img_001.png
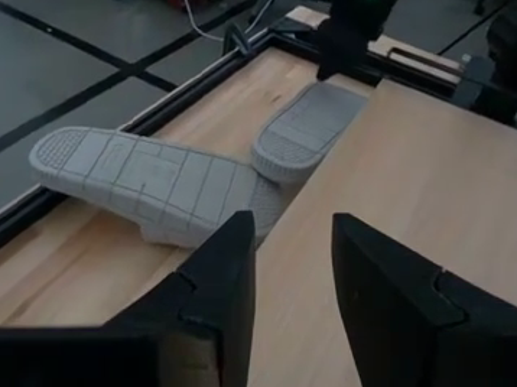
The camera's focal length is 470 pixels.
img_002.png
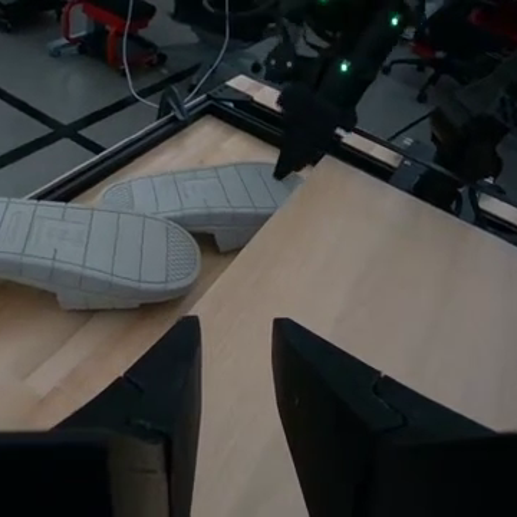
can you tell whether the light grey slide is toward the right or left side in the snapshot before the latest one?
left
